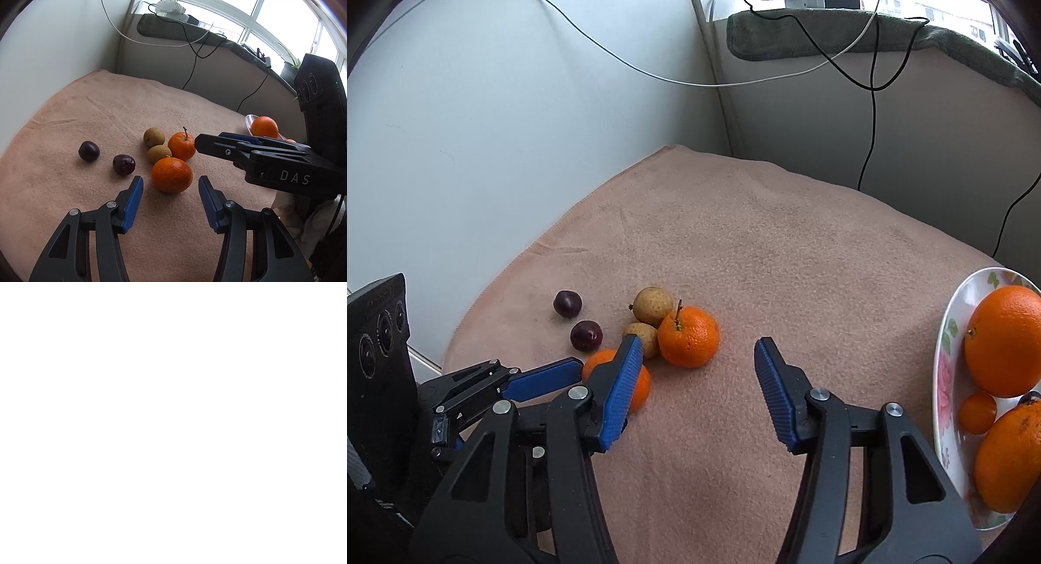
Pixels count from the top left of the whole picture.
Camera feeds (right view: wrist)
hey which is further back, the spot at pixel <696, 439> or the spot at pixel <836, 124>
=> The spot at pixel <836, 124> is the farther one.
Distance between the short brown stem at pixel <678, 314> and the spot at pixel <800, 57> please
Round it.
=> The distance is about 14 in.
The short brown stem at pixel <678, 314> is less than 3 in from camera, true?
=> no
So how far away from us is the spot at pixel <800, 57> in this picture? Round it.
=> 10 in, roughly.
Tell me the distance from the camera to the spot at pixel <492, 393>. Round it.
=> That's 5 in.
Estimate the distance that separates the spot at pixel <492, 393> and the spot at pixel <715, 276>. Round it.
=> Around 7 in.
Looking at this photo, what's the depth of the spot at pixel <757, 324>? Round it.
=> Its depth is about 7 in.
Checking: how far is the spot at pixel <694, 273> from my camera right now? Round it.
=> 8 in or so.
